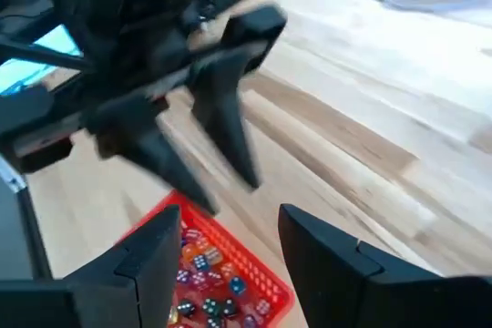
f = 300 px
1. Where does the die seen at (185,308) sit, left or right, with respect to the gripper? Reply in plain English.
To bring the tool in line with the die seen at (185,308), nudge it left.
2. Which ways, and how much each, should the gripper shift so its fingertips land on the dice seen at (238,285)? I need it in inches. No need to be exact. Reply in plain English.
The hand-frame displacement from the fingertips to the dice seen at (238,285) is 1 inch right, 6 inches down and 5 inches forward.
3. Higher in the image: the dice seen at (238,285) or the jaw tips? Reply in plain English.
The jaw tips are higher in the image.
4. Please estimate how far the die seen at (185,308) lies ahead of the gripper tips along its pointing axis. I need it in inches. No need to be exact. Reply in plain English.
The die seen at (185,308) lies ahead of the gripper tips, along the gripper axis, by 5 inches.
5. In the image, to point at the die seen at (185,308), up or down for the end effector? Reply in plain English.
In the wrist camera image, pointing straight at the die seen at (185,308) requires the gripper to move down.
